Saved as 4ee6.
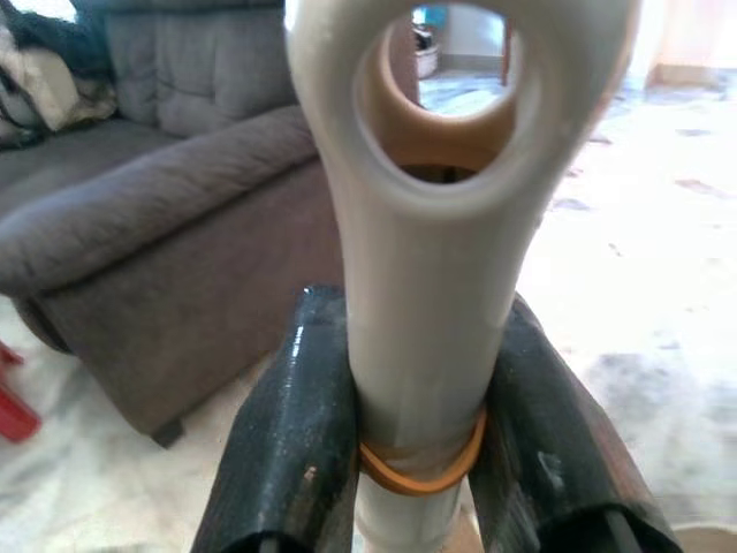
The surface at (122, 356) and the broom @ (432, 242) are 856 mm apart.
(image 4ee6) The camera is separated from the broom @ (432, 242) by 67 mm.
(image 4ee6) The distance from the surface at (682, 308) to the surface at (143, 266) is 1140 mm.
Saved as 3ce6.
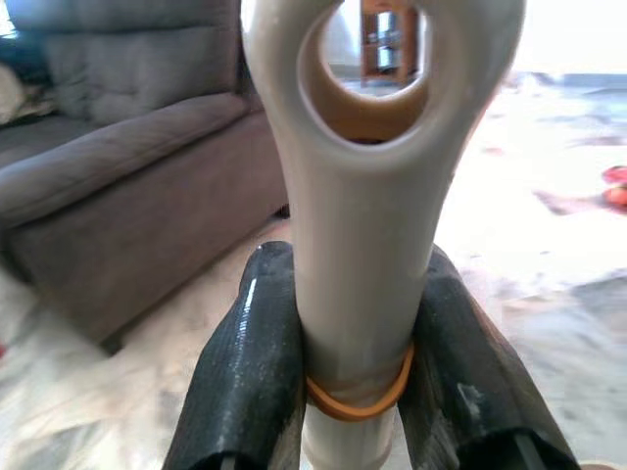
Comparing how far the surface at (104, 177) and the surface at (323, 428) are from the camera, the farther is the surface at (104, 177).
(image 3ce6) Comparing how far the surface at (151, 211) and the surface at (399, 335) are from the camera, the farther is the surface at (151, 211).
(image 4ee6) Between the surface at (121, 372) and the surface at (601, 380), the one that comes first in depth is the surface at (121, 372).
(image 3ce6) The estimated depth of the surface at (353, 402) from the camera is 69 mm.
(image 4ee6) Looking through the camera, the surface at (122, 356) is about 794 mm away.
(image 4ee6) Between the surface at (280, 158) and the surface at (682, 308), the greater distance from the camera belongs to the surface at (682, 308).
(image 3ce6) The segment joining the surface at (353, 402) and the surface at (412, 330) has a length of 16 mm.
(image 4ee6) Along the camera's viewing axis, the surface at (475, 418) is 67 mm out.
